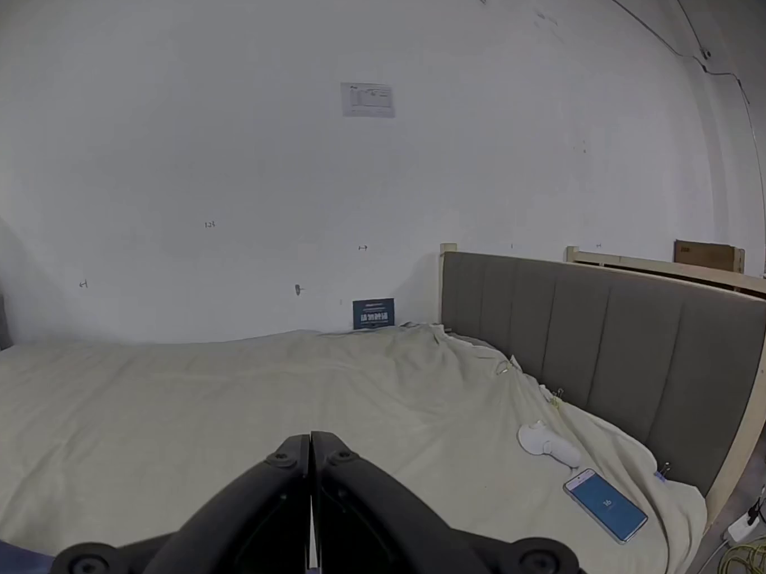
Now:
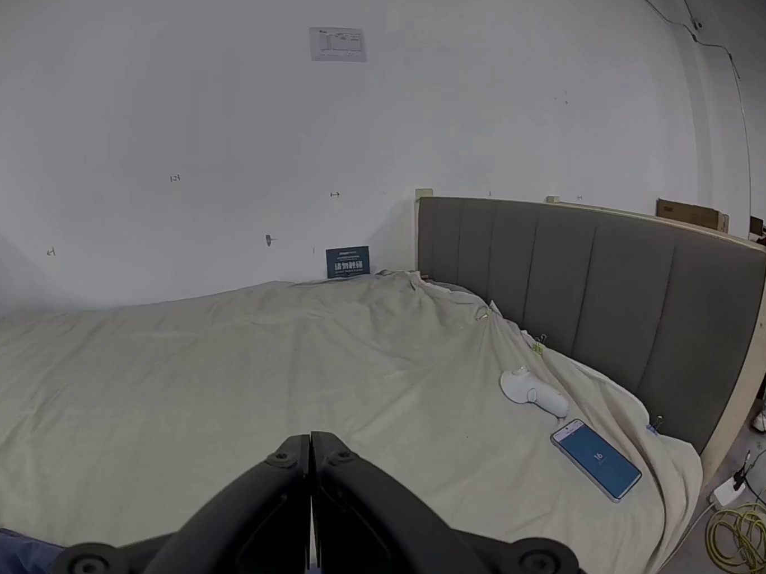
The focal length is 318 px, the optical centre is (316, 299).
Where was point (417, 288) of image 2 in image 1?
[441, 342]
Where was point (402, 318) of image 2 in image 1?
[426, 371]
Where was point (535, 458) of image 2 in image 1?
[548, 505]
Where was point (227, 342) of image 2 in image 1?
[257, 389]
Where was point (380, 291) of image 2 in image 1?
[405, 343]
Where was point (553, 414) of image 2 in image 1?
[566, 465]
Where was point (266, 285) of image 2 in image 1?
[294, 333]
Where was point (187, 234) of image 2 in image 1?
[219, 279]
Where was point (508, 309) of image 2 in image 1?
[527, 363]
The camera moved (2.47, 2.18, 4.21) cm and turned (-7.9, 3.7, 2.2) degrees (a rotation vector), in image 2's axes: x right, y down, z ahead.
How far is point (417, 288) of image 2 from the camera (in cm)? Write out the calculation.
Same point in image 1: (441, 342)
Lens distortion: small
Corrected for the turn = (441, 342) rotated by (7.9, -3.7, -2.2) degrees = (418, 293)
Parallax in y = 293 − 288 = 5 px, too small to triangulate
Estimated depth ≈ 95.6 cm
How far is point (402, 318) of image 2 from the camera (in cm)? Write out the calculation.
Same point in image 1: (426, 371)
Lens distortion: small
Corrected for the turn = (426, 371) rotated by (7.9, -3.7, -2.2) degrees = (403, 321)
Parallax in y = 321 − 318 = 3 px, too small to triangulate
Estimated depth ≈ 77.9 cm
